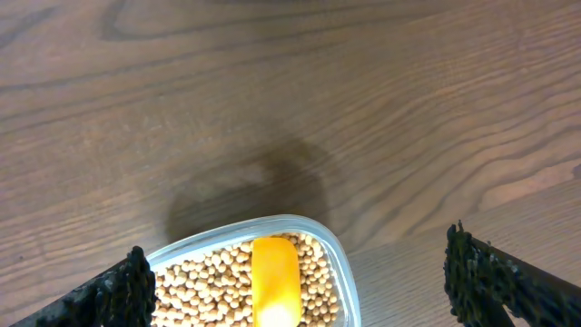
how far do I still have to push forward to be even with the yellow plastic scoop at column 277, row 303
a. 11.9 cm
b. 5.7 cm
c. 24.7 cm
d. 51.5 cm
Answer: b
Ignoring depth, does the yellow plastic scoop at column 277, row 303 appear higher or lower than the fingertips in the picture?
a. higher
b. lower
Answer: b
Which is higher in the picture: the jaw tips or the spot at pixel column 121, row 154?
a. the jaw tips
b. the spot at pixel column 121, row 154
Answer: b
